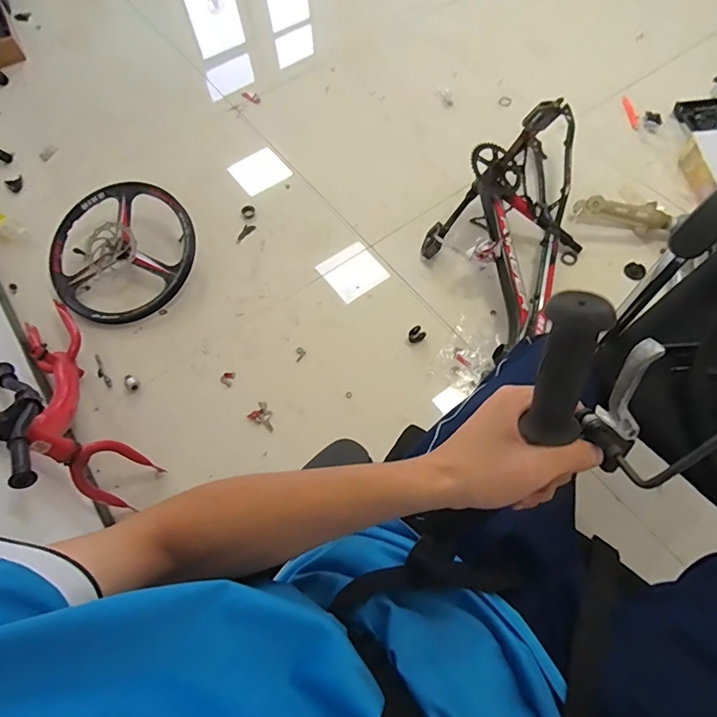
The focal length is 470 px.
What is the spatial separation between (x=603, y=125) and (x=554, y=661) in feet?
5.457

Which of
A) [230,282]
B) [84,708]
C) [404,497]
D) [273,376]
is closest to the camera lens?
[84,708]

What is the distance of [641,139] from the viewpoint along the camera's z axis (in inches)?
59.18

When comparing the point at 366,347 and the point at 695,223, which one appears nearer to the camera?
the point at 695,223

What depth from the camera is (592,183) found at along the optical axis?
1463 millimetres

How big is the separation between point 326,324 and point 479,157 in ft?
1.936

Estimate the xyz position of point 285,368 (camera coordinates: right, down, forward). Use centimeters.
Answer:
(-19.0, 2.6, 122.4)

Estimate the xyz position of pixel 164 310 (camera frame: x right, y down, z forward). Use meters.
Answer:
(-0.538, -0.133, 1.307)

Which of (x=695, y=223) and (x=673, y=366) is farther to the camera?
(x=673, y=366)

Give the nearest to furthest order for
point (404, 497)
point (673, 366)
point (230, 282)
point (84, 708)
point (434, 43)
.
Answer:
point (84, 708) < point (404, 497) < point (673, 366) < point (230, 282) < point (434, 43)

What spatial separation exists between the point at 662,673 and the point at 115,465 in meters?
1.082

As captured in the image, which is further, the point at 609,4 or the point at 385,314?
the point at 609,4

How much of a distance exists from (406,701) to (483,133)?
1.624m

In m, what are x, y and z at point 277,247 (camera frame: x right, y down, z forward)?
(-0.242, -0.332, 1.411)

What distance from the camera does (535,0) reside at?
6.265 ft

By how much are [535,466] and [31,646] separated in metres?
0.280

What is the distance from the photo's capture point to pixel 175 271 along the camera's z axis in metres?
1.300

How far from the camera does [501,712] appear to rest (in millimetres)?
363

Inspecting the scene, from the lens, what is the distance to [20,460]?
733 millimetres

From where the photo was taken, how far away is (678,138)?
147.2cm

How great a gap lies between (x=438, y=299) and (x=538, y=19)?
1.362m

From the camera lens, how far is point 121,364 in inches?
48.58

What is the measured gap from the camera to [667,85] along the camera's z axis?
5.194 feet
